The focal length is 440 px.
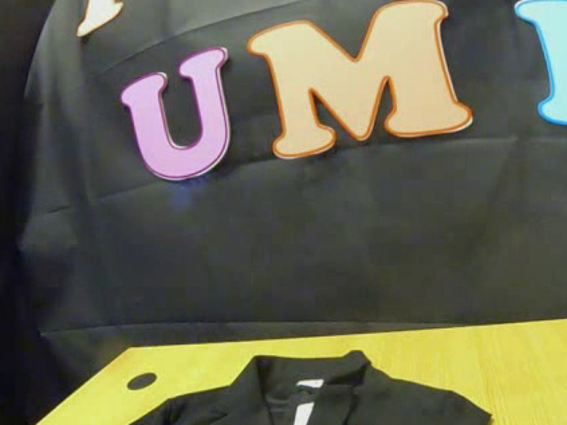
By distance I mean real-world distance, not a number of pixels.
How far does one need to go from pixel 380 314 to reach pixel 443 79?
520 millimetres

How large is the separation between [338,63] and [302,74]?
7.3cm

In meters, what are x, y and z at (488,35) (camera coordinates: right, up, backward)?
(0.325, 0.395, -0.686)

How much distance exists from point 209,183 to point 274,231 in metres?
0.189

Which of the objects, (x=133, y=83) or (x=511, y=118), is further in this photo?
(x=133, y=83)

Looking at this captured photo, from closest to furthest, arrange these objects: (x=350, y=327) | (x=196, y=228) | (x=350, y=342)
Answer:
(x=350, y=342)
(x=350, y=327)
(x=196, y=228)

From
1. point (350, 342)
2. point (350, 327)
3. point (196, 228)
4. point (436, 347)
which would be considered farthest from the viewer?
point (196, 228)

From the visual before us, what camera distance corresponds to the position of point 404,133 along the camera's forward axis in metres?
0.771

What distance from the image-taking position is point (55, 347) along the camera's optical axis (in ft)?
4.015

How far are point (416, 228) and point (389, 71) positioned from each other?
1.108ft

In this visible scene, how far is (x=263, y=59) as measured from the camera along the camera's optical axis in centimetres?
86.6

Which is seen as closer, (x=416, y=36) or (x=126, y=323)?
(x=416, y=36)

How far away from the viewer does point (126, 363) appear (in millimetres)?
796

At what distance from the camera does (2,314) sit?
40.74 inches

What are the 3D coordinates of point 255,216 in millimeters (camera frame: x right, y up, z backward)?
(-56, -7, -907)

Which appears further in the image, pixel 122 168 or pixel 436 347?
pixel 122 168

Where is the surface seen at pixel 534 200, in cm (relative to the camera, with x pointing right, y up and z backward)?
(41.7, 5.1, -67.9)

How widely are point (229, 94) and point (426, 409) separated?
77.2 centimetres

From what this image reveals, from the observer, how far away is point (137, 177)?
102.1 centimetres

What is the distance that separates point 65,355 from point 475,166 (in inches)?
49.74

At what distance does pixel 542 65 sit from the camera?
25.64 inches

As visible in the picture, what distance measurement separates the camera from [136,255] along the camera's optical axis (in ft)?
3.428

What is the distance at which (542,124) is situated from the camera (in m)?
0.662
